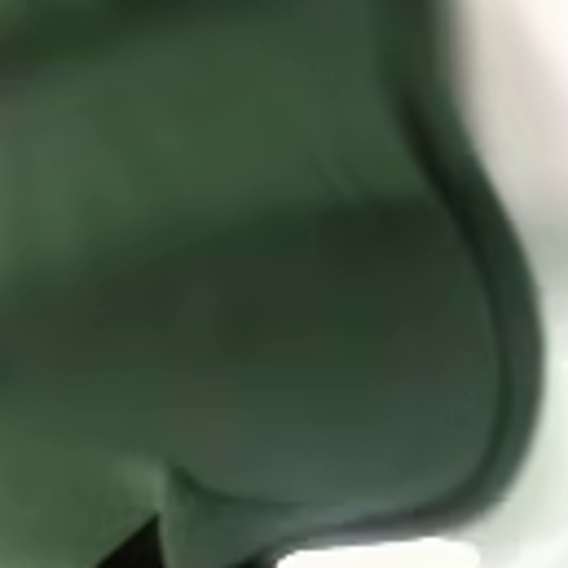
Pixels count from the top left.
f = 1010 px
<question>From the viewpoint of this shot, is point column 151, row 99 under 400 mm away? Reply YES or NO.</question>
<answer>YES</answer>
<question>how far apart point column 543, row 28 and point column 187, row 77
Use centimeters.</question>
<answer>6.6 cm</answer>
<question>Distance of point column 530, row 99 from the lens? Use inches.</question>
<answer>7.0 in</answer>
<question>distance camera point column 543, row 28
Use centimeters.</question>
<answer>17.1 cm</answer>
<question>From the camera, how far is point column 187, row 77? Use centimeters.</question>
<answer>19.8 cm</answer>
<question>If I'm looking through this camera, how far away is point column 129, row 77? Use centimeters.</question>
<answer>20.2 cm</answer>
